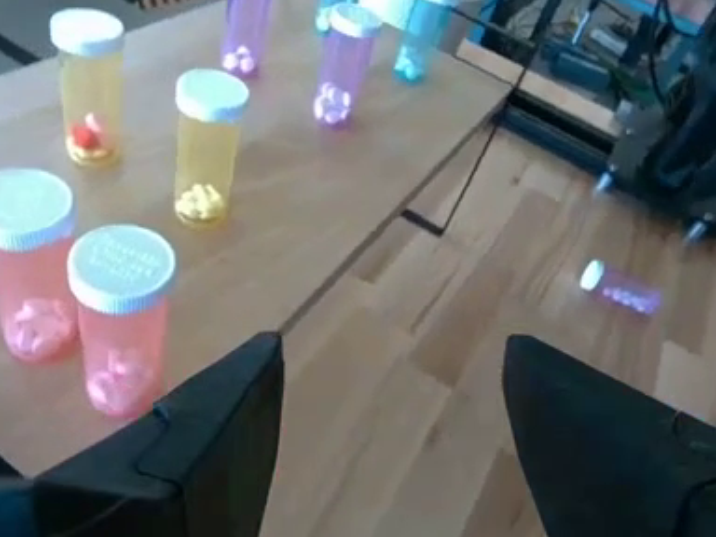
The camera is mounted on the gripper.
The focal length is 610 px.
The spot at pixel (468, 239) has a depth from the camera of 21.2 inches.
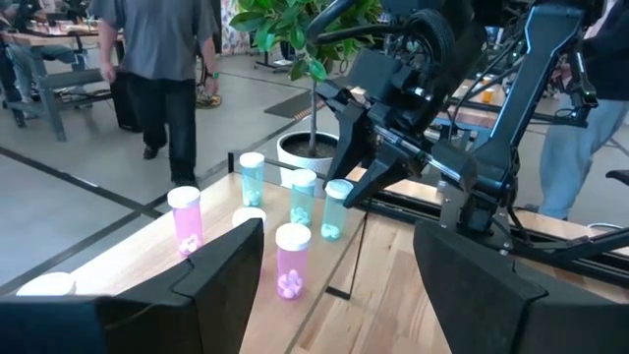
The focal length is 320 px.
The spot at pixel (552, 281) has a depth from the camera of 2.6 inches.
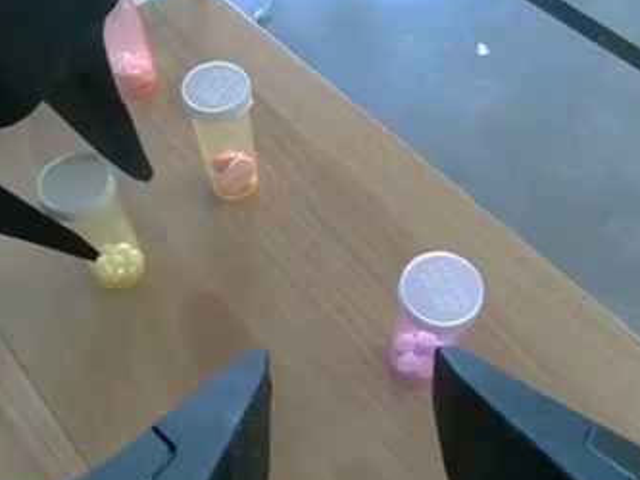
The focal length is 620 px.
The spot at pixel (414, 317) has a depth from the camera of 7.7 inches.
